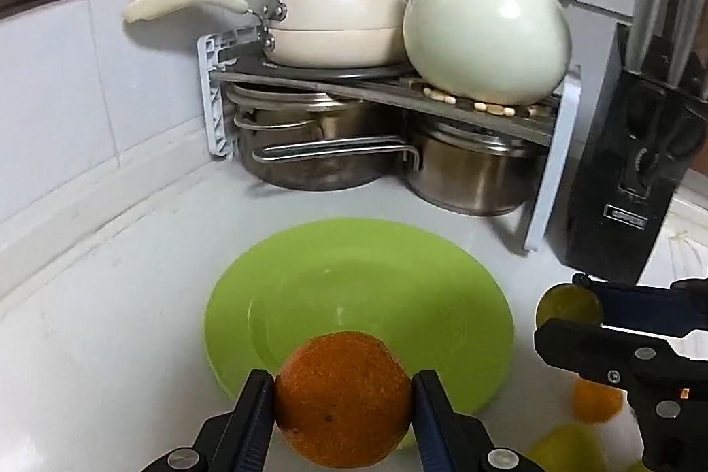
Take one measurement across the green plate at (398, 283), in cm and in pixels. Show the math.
Actual span ~ 22.2 cm
Edges: (208, 302), (512, 322)
Span in the image = sqrt((512 - 208)**2 + (322 - 302)**2) = 305 px
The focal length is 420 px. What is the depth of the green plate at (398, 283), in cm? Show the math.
Distance = focal length * actual span / span in the image = 420 * 22.2 / 305 = 30.6 cm
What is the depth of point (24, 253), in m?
0.33
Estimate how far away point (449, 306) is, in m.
0.31
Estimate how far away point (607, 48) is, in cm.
37.0
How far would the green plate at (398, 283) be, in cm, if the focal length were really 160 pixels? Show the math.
Distance = focal length * actual span / span in the image = 160 * 22.2 / 305 = 11.6 cm
